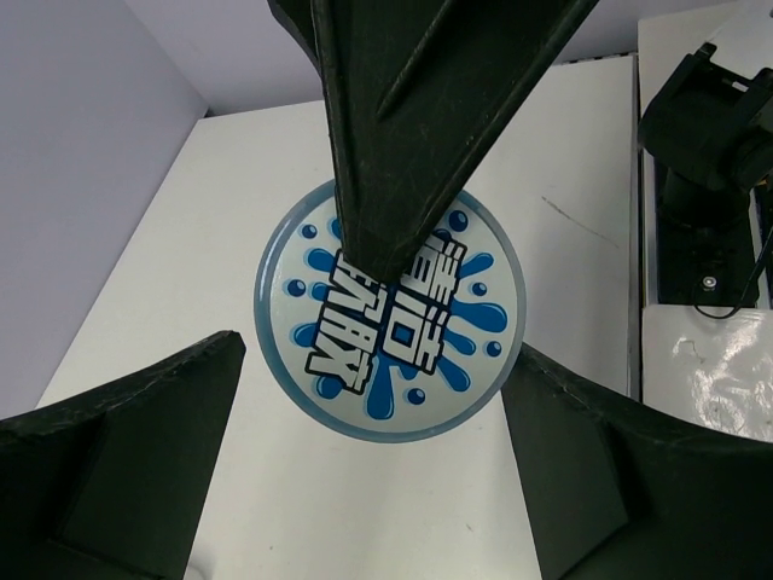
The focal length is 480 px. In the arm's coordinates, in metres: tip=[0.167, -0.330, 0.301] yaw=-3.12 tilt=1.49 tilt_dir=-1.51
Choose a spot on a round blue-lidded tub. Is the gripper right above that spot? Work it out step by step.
Round blue-lidded tub: pixel (395, 363)
Spot straight below the gripper: (367, 347)
Gap right in the image ≈ 0.020 m
Gap up in the image ≈ -0.022 m
Image right, in the arm's axes = (cos(yaw), sin(yaw)) = (cos(-3.12), sin(-3.12)) = (-1.000, -0.022)
Image up, in the arm's axes = (-sin(yaw), cos(yaw)) = (0.022, -1.000)
Move = gap right · image right + gap up · image up = 0.020 · (-1.000, -0.022) + (-0.022) · (0.022, -1.000) = (-0.020, 0.022) m
New position = tip + move = (0.167, -0.330) + (-0.020, 0.022) = (0.147, -0.308) m
Length of the move = √((-0.020)² + 0.022²) = 0.030 m
Lined up (within 0.02 m)? 0.030 ≥ 0.02, so no
